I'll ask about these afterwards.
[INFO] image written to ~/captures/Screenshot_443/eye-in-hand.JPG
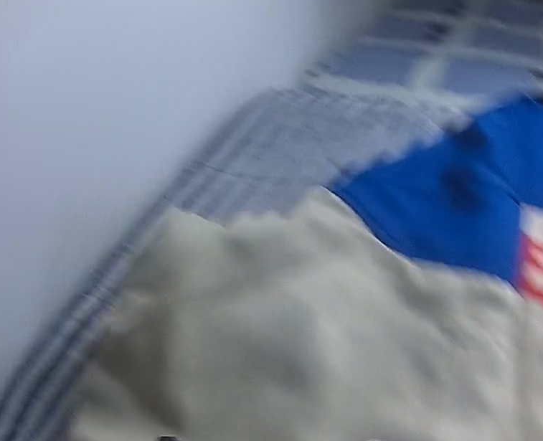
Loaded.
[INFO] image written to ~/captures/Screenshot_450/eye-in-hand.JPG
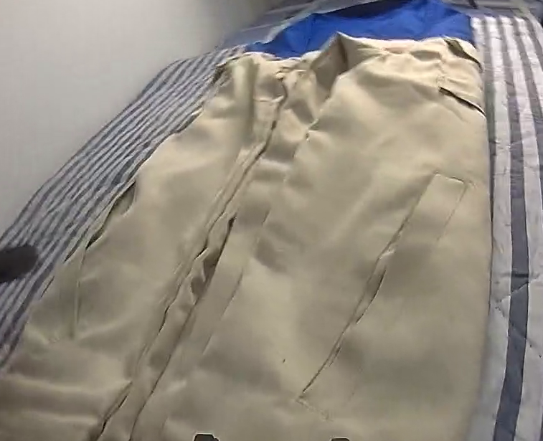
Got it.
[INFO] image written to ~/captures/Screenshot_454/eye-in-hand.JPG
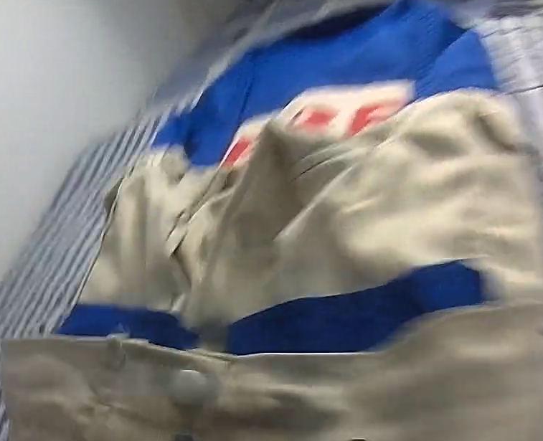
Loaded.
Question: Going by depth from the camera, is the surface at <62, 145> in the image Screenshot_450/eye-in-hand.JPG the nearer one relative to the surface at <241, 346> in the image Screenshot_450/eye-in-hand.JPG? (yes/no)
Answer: no

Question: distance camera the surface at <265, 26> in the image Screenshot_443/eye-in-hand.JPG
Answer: 0.562 m

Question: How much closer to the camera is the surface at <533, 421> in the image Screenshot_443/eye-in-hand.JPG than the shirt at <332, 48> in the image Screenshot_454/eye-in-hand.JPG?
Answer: 0.209 m

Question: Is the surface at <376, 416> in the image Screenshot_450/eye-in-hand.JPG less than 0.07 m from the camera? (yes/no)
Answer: no

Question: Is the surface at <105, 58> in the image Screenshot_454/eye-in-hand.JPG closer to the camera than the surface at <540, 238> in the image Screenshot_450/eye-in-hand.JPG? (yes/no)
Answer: no

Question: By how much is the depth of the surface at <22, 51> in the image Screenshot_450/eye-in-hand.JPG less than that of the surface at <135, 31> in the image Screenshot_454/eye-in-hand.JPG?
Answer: 0.186 m

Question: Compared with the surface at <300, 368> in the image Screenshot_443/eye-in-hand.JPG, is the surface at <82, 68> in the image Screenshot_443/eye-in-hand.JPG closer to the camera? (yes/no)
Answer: no

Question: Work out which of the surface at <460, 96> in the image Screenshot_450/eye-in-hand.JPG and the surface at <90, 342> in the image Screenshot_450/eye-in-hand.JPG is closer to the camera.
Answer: the surface at <90, 342> in the image Screenshot_450/eye-in-hand.JPG

